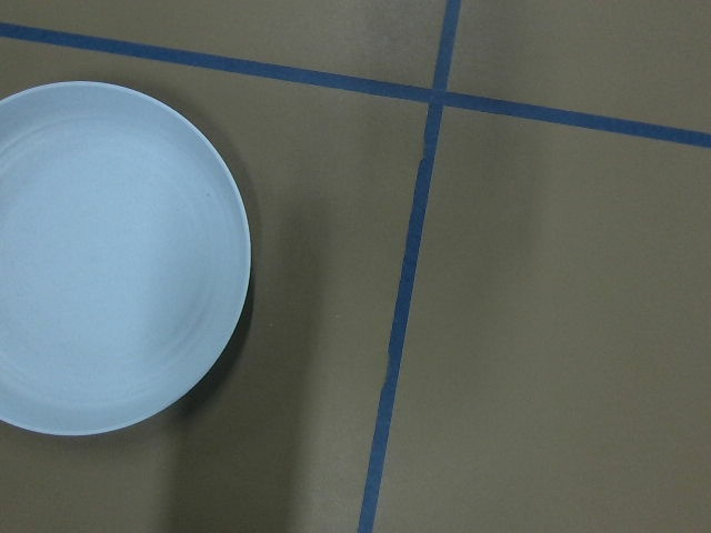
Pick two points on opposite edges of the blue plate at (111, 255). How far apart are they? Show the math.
Actual span ≈ 22.3 cm
Edge pixels: (125, 88), (125, 426)
Span in pixels = 426 − 88 = 338 px
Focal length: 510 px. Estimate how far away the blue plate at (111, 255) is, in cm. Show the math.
Distance = focal length × actual span / span in pixels = 510 × 22.3 / 338 = 33.6 cm
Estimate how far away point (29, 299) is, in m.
0.352
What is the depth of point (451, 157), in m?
0.360
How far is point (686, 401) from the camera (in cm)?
35.3
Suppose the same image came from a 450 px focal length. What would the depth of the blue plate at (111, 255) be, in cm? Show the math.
Distance = focal length × actual span / span in pixels = 450 × 22.3 / 338 = 29.7 cm
